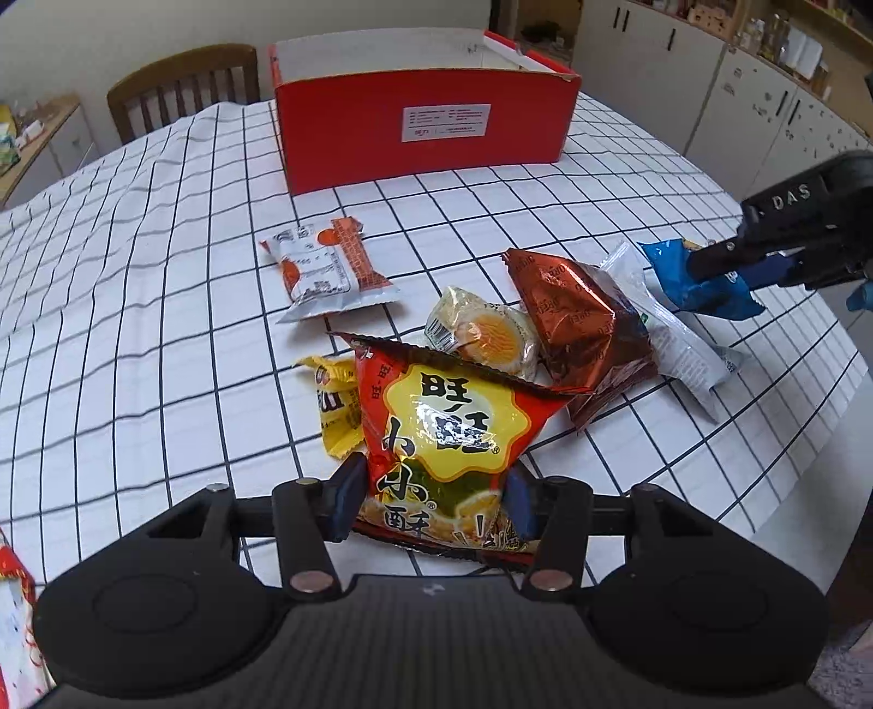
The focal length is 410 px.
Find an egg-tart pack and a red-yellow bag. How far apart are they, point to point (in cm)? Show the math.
Egg-tart pack: at (483, 338), depth ≈ 20.4 cm
Red-yellow bag: at (445, 437), depth ≈ 13.2 cm
Offset across the image ≈ 4.2 cm
Depth offset = 20.4 - 13.2 = 7.2 cm
Distance = √(offset across the image² + depth offset²) = √(4.2² + 7.2²) = 8.3 cm
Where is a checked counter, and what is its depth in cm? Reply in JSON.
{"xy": [164, 328], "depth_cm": 23.4}
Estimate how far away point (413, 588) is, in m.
0.06
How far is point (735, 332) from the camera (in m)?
0.27
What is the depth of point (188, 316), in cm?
24.1
